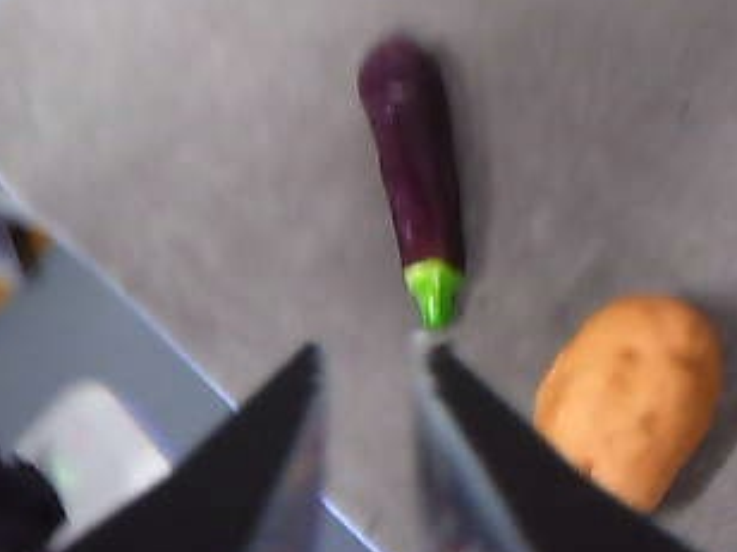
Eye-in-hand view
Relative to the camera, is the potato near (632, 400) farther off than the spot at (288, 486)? yes
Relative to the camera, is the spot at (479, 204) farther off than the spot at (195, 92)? no
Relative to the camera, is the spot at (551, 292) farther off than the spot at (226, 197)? no
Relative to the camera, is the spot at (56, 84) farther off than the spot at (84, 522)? yes
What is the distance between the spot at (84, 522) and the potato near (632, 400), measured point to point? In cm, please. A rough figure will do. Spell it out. thirty-two centimetres
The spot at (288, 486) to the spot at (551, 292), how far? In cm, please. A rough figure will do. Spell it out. forty-two centimetres
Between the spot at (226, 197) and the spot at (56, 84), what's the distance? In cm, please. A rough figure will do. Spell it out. twenty centimetres
